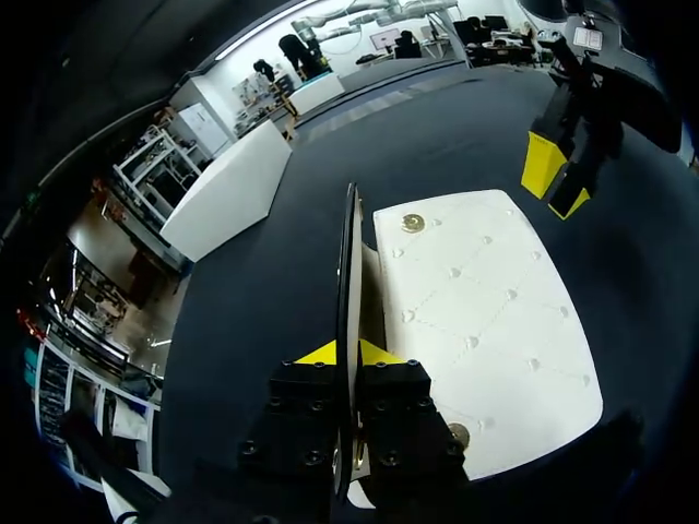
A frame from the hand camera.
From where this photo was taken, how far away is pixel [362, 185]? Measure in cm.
Estimated at 37.5cm.
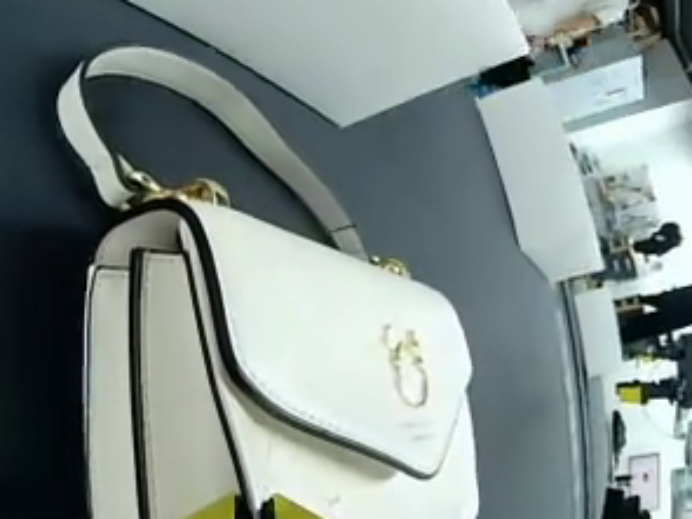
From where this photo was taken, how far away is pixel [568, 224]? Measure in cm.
Estimated at 80.7cm.
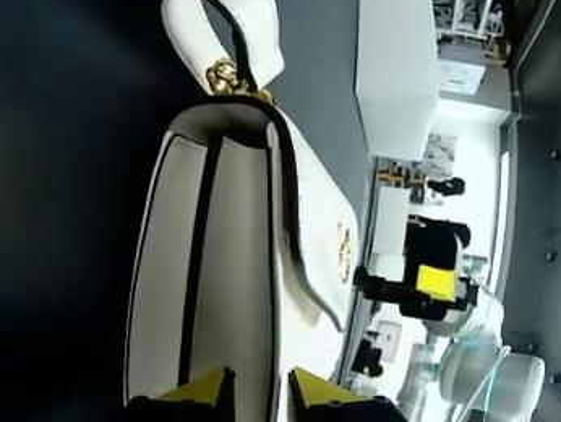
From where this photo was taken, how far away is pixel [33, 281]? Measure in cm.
Estimated at 7.5cm.
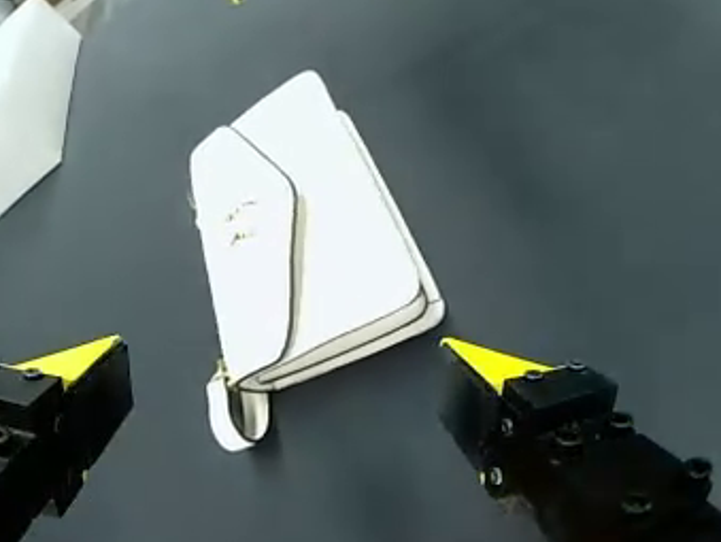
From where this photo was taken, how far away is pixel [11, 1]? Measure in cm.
Estimated at 323.9cm.
